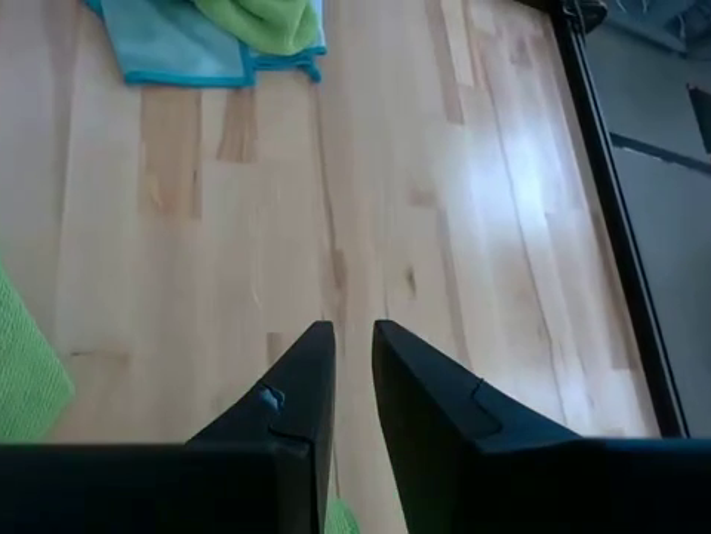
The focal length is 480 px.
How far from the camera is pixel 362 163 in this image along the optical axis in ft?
1.363

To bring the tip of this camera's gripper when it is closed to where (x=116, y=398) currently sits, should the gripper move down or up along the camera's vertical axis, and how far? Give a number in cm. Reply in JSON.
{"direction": "down", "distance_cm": 5.9}

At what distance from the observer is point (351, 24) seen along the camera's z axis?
46.1 cm

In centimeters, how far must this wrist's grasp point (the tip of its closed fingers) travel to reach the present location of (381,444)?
26.2

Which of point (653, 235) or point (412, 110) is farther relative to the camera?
point (653, 235)

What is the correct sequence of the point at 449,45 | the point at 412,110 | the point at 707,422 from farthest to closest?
the point at 707,422
the point at 449,45
the point at 412,110

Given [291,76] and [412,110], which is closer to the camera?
[291,76]

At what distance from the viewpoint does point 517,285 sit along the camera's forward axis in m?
0.462

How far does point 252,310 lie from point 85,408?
0.386ft

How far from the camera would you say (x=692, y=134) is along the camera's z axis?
2.638 m

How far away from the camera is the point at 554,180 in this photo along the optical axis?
539 millimetres

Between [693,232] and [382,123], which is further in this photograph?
[693,232]

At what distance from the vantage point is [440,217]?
441 mm

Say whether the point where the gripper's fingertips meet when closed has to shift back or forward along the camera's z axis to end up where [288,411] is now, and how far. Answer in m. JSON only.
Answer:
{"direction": "back", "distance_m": 0.045}

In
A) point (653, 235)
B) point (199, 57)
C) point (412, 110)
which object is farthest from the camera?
point (653, 235)

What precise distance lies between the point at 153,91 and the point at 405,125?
22.4cm

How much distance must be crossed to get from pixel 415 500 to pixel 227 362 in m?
0.248

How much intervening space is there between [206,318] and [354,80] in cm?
25.8

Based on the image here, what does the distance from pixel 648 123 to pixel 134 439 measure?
2.804 m

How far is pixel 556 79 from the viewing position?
1.977 ft

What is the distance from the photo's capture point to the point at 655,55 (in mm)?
2732

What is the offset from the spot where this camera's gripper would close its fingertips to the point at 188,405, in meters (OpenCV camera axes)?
(-0.105, 0.067, 0.182)

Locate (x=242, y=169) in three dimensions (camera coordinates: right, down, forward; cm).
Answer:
(-8.5, -7.3, 35.7)

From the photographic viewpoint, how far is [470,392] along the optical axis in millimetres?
74

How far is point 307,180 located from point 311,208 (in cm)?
2.4

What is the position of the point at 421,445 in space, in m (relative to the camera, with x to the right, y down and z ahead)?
(0.010, 0.029, 0.078)

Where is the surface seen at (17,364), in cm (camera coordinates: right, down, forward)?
(-17.3, 5.0, 23.2)
